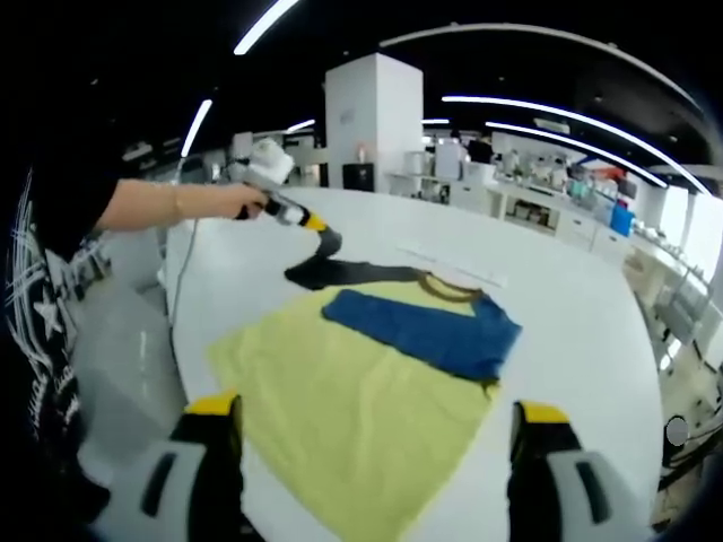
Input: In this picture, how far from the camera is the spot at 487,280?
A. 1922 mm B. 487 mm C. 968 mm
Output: B
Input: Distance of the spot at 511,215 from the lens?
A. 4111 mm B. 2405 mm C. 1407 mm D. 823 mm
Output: A
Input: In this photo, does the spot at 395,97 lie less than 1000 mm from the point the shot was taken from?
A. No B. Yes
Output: A
